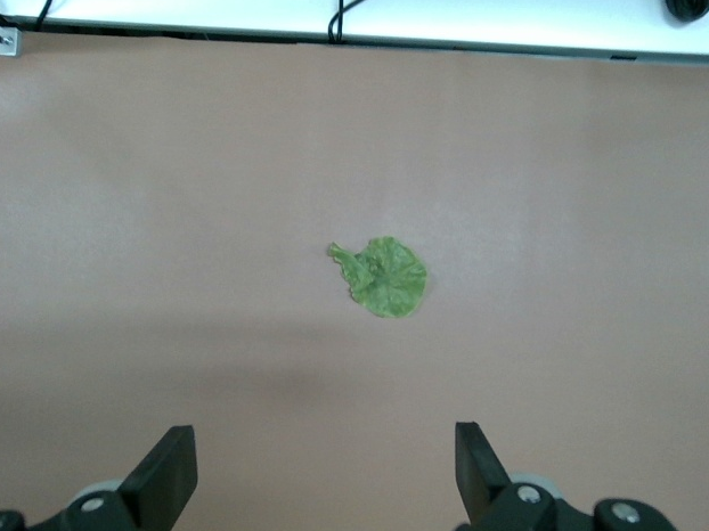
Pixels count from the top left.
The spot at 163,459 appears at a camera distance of 12.5 centimeters.
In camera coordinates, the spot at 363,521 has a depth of 61.1 centimeters.
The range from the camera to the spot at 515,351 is 61.7 centimeters.
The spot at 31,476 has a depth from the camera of 62.4 centimeters.
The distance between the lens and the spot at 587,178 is 62.6 centimeters.
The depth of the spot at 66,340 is 63.2 centimeters.
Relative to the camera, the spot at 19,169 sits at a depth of 64.5 centimeters.
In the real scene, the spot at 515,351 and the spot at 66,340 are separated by 64.3 centimeters, point to point.
